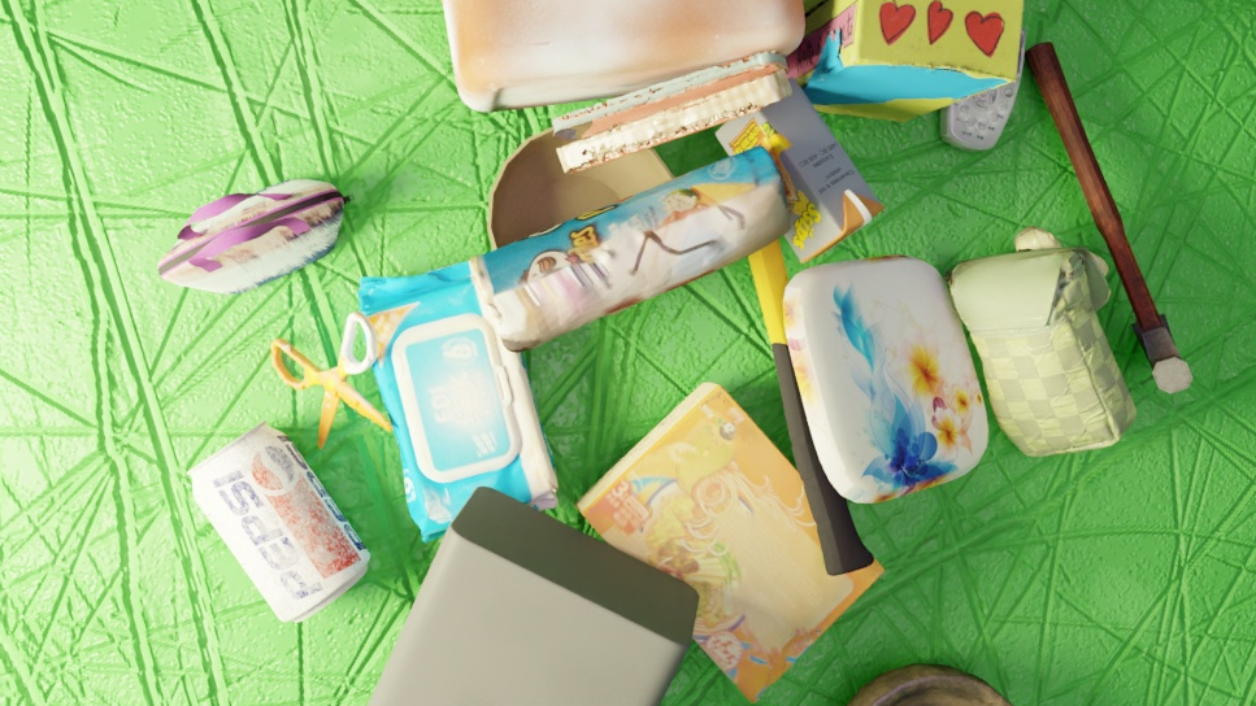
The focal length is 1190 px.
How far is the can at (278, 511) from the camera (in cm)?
88.5
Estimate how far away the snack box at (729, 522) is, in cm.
92.7
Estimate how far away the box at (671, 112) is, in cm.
85.9
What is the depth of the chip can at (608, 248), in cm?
86.0
